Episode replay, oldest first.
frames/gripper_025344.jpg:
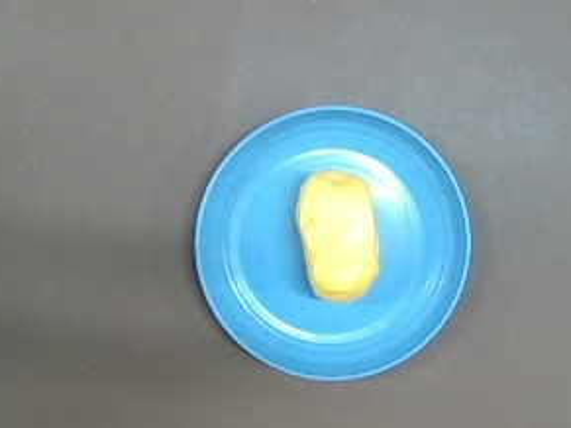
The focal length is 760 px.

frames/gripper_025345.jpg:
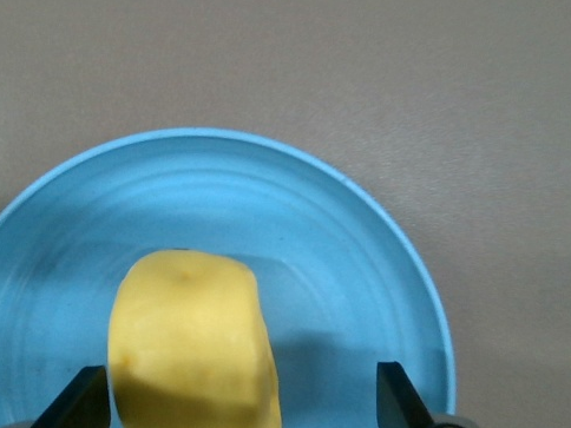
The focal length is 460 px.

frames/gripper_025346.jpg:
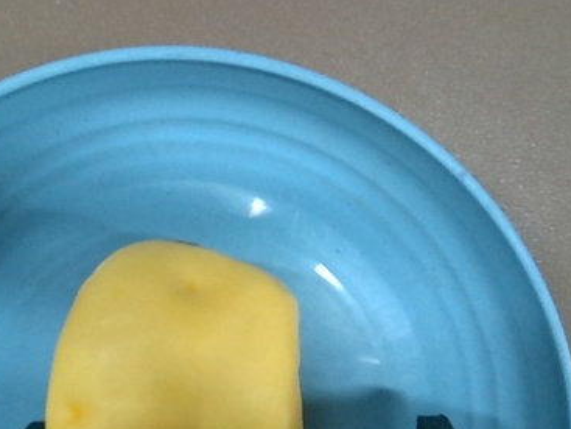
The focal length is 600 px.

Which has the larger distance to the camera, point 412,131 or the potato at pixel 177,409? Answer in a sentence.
Of point 412,131 and the potato at pixel 177,409, the more distant from the viewpoint is point 412,131.
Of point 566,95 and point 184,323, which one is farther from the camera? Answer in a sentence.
Of point 184,323 and point 566,95, the one sitting further away is point 566,95.
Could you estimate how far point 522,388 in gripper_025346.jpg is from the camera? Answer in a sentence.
Measured from the camera, point 522,388 in gripper_025346.jpg is 149 millimeters away.
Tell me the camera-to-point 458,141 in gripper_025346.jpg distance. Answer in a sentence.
Relative to the camera, point 458,141 in gripper_025346.jpg sits at a depth of 164 millimeters.
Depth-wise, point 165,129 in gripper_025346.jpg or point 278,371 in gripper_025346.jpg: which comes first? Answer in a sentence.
In the comparison between point 165,129 in gripper_025346.jpg and point 278,371 in gripper_025346.jpg, the closer to the camera is point 278,371 in gripper_025346.jpg.
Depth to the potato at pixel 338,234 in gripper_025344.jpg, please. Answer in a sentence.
Seen from the camera, the potato at pixel 338,234 in gripper_025344.jpg lies at a depth of 513 millimeters.
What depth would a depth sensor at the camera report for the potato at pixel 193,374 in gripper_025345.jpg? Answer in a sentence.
Seen from the camera, the potato at pixel 193,374 in gripper_025345.jpg lies at a depth of 140 millimeters.
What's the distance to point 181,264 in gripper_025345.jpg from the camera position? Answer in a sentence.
The camera sees point 181,264 in gripper_025345.jpg at a depth of 154 millimeters.
